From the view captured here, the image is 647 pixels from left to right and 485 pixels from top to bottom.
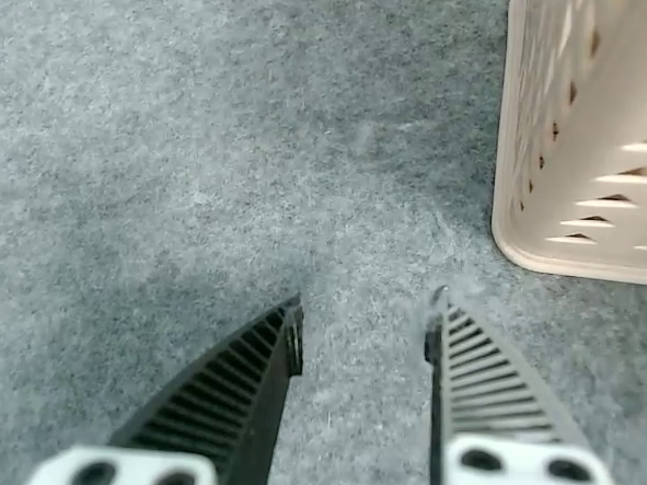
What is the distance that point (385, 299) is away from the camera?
0.638 feet

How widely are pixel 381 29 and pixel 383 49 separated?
0.012 m

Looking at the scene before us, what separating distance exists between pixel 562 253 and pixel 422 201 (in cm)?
5.7

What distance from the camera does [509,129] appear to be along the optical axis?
0.201 m

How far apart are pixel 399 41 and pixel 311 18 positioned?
0.155ft

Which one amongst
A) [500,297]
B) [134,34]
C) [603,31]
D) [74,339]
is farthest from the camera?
[134,34]

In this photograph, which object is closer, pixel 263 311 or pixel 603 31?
pixel 603 31

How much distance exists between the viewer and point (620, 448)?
16.4 cm

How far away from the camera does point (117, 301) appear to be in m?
0.215

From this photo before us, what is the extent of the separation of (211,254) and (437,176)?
0.334 feet

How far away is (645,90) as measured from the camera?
9.1 centimetres

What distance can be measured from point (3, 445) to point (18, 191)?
11.8cm

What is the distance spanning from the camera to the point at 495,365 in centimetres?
9.6

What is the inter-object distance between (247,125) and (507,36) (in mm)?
125

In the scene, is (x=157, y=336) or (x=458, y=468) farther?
(x=157, y=336)

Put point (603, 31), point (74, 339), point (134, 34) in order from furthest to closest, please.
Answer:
1. point (134, 34)
2. point (74, 339)
3. point (603, 31)

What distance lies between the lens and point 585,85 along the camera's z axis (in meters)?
0.101

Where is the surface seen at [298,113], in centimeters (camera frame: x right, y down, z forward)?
(-1.2, -6.0, 23.0)

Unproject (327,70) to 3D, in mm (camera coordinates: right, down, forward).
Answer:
(2, -82, 235)

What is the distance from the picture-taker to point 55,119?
0.837ft

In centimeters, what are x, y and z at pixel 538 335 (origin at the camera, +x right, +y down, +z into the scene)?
(7.8, 3.4, 18.0)

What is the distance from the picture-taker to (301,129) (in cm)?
22.7
